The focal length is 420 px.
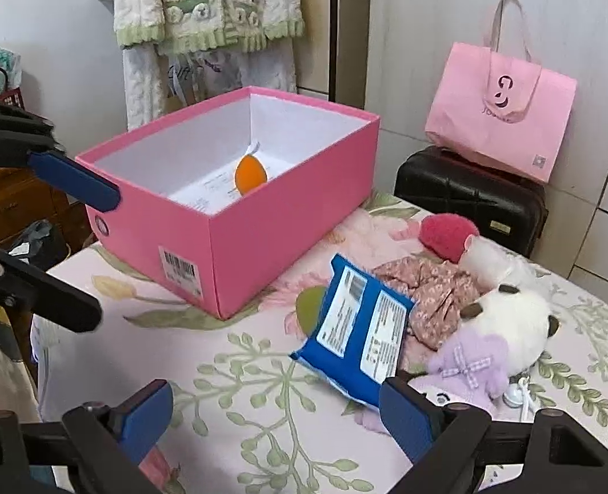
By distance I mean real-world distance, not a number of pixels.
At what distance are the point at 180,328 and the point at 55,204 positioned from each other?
109.8 centimetres

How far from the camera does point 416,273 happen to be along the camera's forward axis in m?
0.39

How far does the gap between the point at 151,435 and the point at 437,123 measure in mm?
977

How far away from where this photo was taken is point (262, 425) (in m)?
0.28

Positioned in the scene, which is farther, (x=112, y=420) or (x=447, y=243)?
(x=447, y=243)

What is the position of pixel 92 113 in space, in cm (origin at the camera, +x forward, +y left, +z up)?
(150.8, 83.8, 55.8)

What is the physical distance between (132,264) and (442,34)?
37.31 inches

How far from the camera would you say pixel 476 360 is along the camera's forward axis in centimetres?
26.9

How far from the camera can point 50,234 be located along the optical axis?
3.583 ft

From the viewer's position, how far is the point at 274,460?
0.26 m

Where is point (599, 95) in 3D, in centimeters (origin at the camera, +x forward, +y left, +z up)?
(78.8, -70.8, 38.0)

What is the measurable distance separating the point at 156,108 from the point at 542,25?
3.415 ft

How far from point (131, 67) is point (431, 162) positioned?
826 mm

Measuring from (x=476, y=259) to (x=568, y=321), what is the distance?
130 mm

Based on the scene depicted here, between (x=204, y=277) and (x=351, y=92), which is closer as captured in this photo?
(x=204, y=277)

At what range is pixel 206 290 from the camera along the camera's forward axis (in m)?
0.35

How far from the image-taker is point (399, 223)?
50.5 centimetres

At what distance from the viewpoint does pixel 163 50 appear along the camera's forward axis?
1.04 metres

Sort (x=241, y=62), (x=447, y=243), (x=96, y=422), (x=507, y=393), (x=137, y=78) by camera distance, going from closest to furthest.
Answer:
1. (x=96, y=422)
2. (x=507, y=393)
3. (x=447, y=243)
4. (x=137, y=78)
5. (x=241, y=62)

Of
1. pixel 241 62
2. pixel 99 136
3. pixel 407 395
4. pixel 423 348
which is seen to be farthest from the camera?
pixel 99 136

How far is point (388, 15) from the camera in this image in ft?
3.31

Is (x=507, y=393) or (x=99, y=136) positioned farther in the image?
(x=99, y=136)

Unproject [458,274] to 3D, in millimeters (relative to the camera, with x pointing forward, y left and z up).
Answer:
(384, -146, -24)
